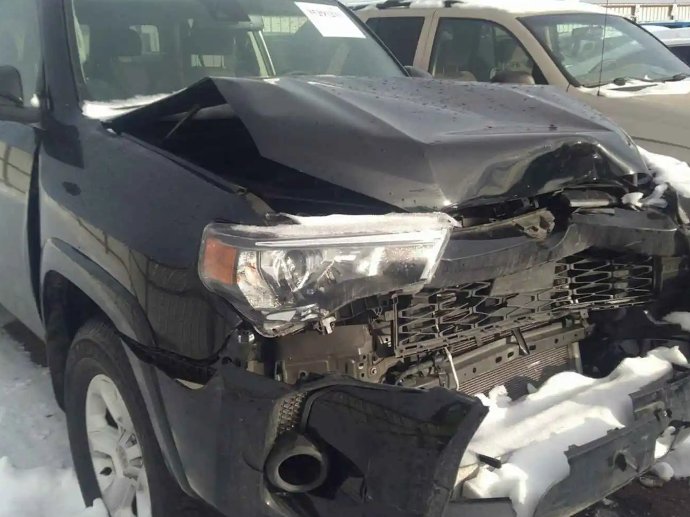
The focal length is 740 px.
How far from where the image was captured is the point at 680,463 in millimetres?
3134

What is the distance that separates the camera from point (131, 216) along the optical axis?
2.05 meters

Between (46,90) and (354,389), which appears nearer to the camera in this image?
(354,389)

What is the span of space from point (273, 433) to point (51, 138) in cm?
150

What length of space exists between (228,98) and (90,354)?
89 centimetres

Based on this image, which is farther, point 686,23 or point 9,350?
point 686,23

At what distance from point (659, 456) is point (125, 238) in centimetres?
169

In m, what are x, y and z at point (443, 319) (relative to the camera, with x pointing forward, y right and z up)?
(2.11, 0.28, -0.17)

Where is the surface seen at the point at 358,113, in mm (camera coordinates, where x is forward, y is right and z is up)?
(2111, 37, 415)

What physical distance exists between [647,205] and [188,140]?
149 cm

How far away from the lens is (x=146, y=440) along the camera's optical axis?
2033mm

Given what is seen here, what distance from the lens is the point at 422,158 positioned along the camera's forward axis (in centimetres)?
194

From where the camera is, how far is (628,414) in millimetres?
2173

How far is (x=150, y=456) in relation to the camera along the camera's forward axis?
203cm

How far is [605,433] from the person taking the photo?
6.88 ft

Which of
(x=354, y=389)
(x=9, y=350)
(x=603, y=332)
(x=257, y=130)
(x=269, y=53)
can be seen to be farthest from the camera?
(x=9, y=350)

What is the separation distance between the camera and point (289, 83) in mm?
2343

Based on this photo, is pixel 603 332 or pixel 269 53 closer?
pixel 603 332

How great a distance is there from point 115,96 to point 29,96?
0.40 metres

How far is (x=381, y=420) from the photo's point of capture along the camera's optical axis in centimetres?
163

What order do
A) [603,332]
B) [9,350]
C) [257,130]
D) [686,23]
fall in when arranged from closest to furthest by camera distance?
[257,130] < [603,332] < [9,350] < [686,23]

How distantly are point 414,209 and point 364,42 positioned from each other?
2053mm

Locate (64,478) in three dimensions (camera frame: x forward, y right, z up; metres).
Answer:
(2.77, -1.07, -0.84)
